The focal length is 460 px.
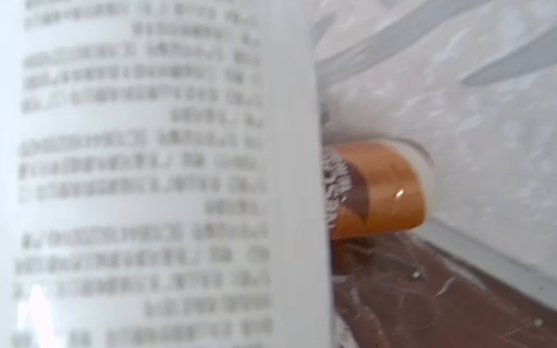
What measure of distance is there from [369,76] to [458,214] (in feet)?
0.423

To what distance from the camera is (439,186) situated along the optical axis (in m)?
0.410

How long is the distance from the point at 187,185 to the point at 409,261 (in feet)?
1.092

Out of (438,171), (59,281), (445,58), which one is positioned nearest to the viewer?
(59,281)

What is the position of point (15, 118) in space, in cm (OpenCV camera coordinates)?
(-3.4, -0.7, 5.3)

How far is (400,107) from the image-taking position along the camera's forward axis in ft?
1.241

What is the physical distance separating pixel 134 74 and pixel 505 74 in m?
0.330

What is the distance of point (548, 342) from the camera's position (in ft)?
1.211

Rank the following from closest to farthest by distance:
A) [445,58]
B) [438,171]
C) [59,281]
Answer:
[59,281], [445,58], [438,171]

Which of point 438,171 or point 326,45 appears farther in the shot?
point 438,171

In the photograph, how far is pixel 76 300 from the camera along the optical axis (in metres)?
0.047

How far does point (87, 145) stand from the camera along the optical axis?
0.168 ft

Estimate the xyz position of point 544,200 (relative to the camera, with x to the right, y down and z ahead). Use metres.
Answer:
(0.171, 0.019, 0.395)

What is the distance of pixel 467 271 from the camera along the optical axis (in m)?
0.381

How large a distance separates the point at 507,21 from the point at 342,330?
0.641 feet

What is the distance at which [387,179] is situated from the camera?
1.043 ft

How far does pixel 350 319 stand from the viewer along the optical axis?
0.323 metres

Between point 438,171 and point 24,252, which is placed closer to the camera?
point 24,252

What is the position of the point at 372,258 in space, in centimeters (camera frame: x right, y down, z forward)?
(5.9, 5.7, 35.8)

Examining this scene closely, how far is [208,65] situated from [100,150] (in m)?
0.018

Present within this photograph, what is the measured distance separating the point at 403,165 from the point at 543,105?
0.093 meters

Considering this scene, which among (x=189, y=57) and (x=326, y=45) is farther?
(x=326, y=45)

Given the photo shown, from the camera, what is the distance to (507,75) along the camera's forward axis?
347 millimetres
